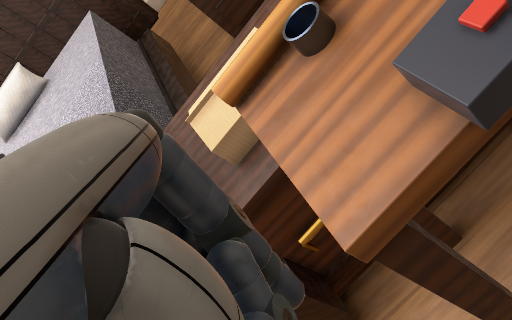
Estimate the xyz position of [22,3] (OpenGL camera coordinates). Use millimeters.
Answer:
(-1285, 861, -2446)

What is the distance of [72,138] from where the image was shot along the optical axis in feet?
0.32

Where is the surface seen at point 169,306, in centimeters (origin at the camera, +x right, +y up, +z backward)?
(-1.6, -2.6, -8.0)

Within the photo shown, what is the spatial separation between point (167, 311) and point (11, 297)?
2.8 centimetres

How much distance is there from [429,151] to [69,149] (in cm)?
36.2

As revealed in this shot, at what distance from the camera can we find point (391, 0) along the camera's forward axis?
20.58 inches

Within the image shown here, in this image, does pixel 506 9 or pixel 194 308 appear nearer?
pixel 194 308

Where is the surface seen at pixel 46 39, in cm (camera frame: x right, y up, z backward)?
(-121.8, 70.0, -258.3)

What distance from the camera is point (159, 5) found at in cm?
372.3

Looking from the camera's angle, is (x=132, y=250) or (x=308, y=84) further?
(x=308, y=84)

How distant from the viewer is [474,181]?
1.18 m

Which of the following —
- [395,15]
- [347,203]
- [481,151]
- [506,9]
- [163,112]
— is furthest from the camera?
[163,112]

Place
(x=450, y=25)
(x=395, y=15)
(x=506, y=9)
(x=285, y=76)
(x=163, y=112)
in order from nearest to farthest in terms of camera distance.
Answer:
(x=506, y=9), (x=450, y=25), (x=395, y=15), (x=285, y=76), (x=163, y=112)

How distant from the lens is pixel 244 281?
0.13 metres

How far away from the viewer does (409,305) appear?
1.16 meters

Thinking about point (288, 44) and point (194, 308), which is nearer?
point (194, 308)

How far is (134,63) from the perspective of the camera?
86.40 inches

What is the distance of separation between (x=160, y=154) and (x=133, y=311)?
1.98 inches

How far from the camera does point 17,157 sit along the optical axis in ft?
0.28

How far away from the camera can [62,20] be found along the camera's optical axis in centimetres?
255.2

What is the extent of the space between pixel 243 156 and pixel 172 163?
36.37 inches

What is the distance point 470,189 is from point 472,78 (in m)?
0.93

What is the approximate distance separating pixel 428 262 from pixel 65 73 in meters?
2.15
